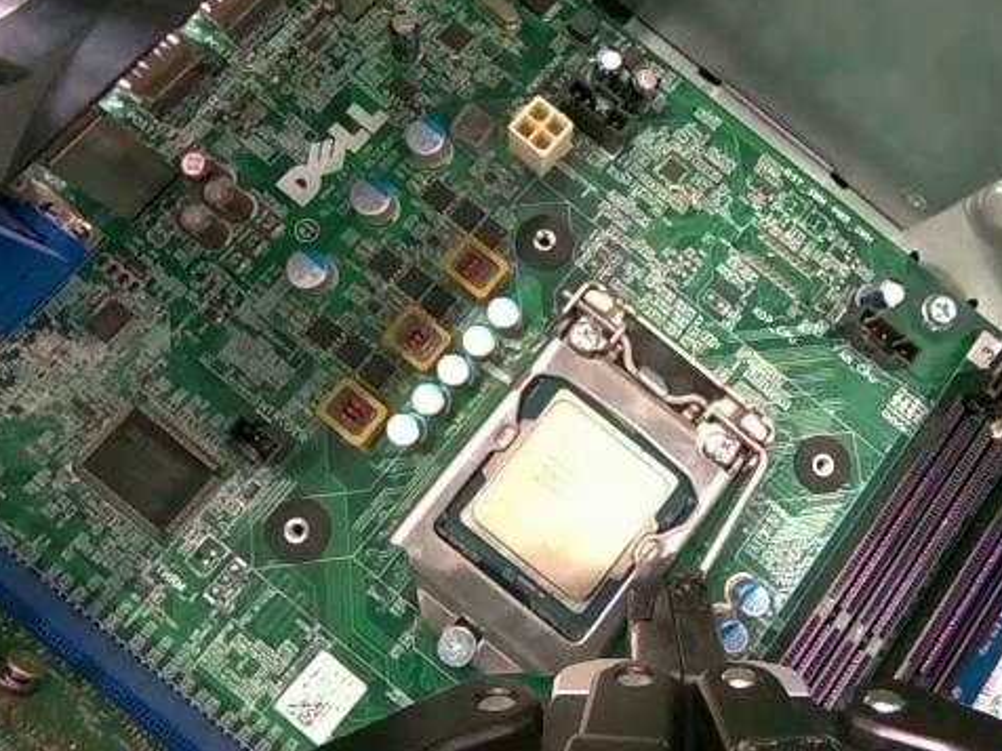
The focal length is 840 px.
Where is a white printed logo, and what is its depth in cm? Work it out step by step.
Location: (302, 181)
Opposite edges: (288, 195), (369, 114)
Apparent span = sqrt((369 - 288)**2 + (195 - 114)**2) = 115 px
Real span ~ 2.4 cm
Distance = focal length * real span / apparent span = 840 * 2.4 / 115 = 17.5 cm
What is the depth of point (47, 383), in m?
0.16
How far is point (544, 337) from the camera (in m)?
0.17
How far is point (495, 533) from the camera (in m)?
0.16
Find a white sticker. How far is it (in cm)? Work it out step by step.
Location: (321, 697)
Opposite edges: (296, 727), (346, 668)
Apparent span = sqrt((346 - 296)**2 + (727 - 668)**2) = 77 px
Real span ~ 1.4 cm
Distance = focal length * real span / apparent span = 840 * 1.4 / 77 = 15.3 cm
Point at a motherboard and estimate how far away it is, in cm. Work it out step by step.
Location: (415, 259)
Opposite edges: (153, 710), (695, 80)
Apparent span = sqrt((695 - 153)**2 + (710 - 80)**2) = 831 px
Real span ~ 16.4 cm
Distance = focal length * real span / apparent span = 840 * 16.4 / 831 = 16.6 cm
